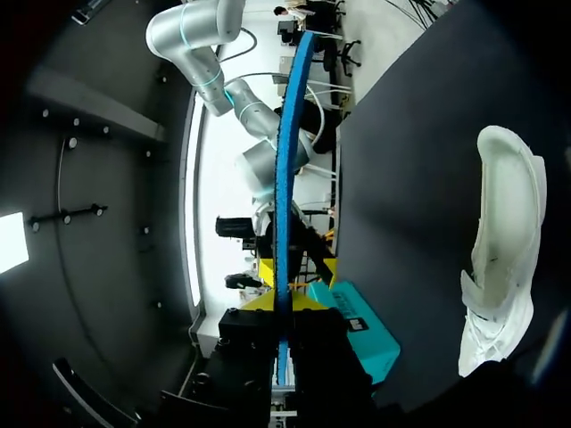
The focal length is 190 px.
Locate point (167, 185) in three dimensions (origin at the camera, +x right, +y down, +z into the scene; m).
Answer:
(-1.960, -0.553, 2.704)

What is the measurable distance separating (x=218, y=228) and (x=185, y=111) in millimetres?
2231

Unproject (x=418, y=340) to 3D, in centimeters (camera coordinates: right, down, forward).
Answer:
(27.0, 24.3, 24.4)

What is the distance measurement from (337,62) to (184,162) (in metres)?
3.374

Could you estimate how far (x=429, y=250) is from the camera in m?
0.275

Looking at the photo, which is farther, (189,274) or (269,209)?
(189,274)

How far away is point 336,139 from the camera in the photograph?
87.4 centimetres

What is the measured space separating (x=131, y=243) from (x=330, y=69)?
4004 millimetres

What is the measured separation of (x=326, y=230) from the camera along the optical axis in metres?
3.154

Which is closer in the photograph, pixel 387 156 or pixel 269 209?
pixel 269 209

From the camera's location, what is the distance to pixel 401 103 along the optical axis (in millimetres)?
327

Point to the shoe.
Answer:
[504,259]

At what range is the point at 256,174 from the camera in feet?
1.233

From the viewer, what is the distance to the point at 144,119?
1.854 m

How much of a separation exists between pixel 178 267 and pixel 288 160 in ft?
11.345

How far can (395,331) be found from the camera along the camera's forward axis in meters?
0.331

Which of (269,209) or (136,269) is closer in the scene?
(269,209)

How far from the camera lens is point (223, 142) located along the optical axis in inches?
116.89
